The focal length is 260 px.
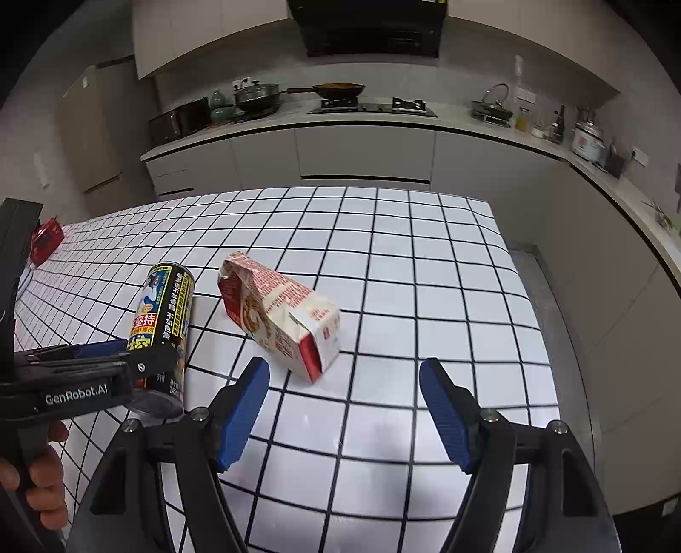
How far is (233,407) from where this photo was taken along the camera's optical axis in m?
0.076

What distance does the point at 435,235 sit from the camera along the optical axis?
11.08 inches

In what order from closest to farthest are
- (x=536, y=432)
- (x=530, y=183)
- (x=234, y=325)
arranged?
1. (x=536, y=432)
2. (x=234, y=325)
3. (x=530, y=183)

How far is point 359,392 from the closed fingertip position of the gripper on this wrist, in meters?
0.051

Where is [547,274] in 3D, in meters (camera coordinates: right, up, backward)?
(1.358, 0.119, -1.330)

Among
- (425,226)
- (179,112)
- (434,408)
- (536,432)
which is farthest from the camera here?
(179,112)

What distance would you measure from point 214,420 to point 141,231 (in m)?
0.457

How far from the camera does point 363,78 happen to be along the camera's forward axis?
53.25 inches

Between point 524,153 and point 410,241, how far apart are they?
143.2 centimetres

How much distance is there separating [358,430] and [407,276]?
145 millimetres

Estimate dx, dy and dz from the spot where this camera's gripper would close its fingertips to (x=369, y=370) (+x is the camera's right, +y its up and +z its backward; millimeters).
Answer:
(19, -19, -50)

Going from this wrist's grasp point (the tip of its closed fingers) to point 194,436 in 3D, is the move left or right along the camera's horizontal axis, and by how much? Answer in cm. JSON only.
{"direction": "left", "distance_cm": 4.5}

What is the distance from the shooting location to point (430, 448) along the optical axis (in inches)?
5.39

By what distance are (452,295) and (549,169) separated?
1597mm

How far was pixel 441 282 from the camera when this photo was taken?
232 millimetres

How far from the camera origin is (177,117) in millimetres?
1323

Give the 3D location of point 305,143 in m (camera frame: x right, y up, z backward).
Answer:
(-0.203, 0.843, -1.294)

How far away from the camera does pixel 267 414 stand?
0.159 m

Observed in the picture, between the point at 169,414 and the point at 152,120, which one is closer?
the point at 169,414

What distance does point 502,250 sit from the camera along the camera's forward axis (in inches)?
10.29

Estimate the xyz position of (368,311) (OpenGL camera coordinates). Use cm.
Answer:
(2.2, -1.6, -21.4)

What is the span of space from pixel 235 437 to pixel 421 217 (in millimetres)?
308

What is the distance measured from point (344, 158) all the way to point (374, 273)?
130.9 cm

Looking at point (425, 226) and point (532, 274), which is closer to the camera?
point (425, 226)

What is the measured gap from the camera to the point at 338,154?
4.324 ft

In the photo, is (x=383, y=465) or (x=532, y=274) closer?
(x=383, y=465)

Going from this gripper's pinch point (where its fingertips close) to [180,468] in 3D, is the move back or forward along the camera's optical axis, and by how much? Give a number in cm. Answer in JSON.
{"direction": "back", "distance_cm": 8.2}
